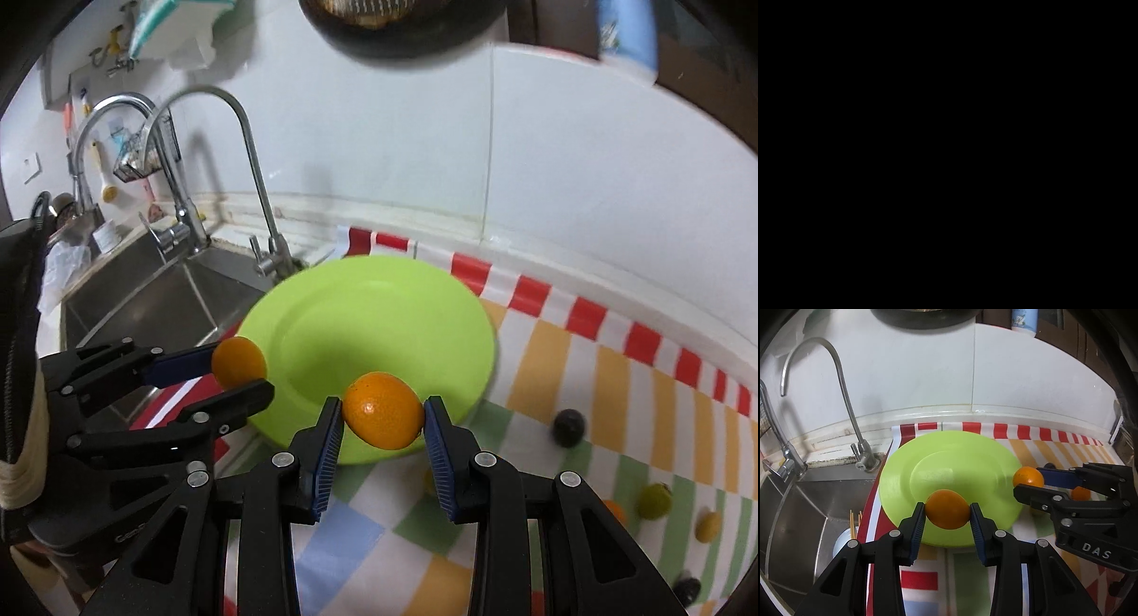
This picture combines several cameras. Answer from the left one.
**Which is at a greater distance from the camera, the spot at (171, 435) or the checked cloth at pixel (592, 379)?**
The checked cloth at pixel (592, 379)

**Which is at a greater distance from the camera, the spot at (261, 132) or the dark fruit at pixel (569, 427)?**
The spot at (261, 132)

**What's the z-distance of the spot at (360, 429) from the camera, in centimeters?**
About 10.9 cm

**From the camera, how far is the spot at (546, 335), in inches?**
About 9.6 in

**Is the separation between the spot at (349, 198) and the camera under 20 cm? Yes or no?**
No

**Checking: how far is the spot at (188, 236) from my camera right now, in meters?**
About 0.446 m

